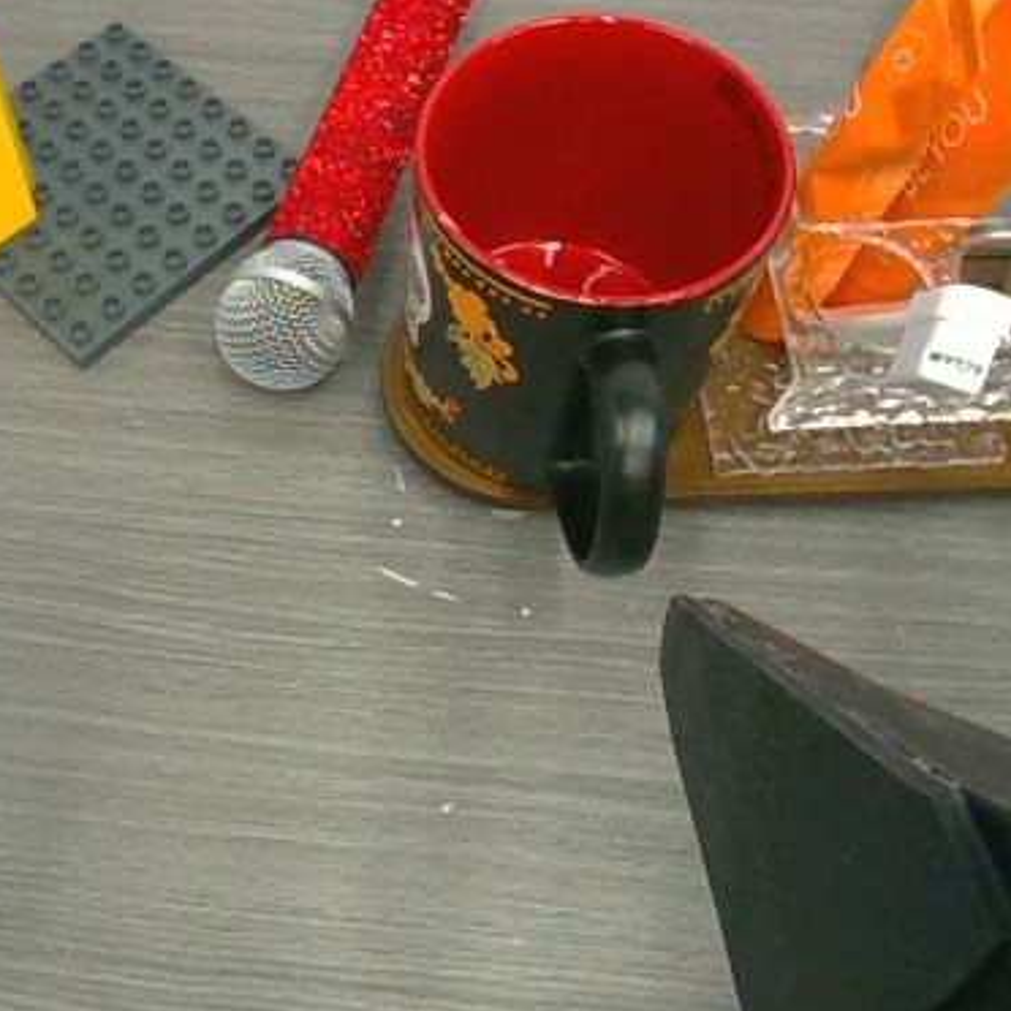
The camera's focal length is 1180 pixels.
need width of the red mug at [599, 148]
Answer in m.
0.089
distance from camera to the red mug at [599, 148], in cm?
38.2
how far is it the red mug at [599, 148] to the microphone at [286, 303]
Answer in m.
0.116
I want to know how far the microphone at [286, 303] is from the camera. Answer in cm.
40.9
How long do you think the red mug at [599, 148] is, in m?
0.145
